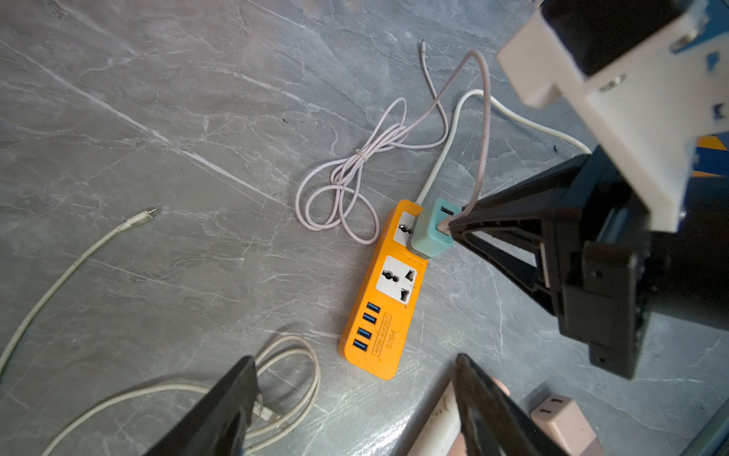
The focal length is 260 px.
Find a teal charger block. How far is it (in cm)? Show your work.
Location: (429, 241)
Edges: (426, 256), (445, 200)
Size in pixels = √((445 − 426)² + (256 − 200)²) = 59 px
Real size ≈ 5.1 cm
Distance = focal length × real size / size in pixels = 260 × 5.1 / 59 = 22.5 cm
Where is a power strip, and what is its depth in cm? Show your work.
Location: (378, 323)
Edges: (364, 277), (416, 298)
Size in pixels = √((416 − 364)² + (298 − 277)²) = 56 px
Real size ≈ 5.2 cm
Distance = focal length × real size / size in pixels = 260 × 5.2 / 56 = 24.1 cm
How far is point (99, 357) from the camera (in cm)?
19.9
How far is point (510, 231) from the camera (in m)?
0.153
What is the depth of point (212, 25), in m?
0.333
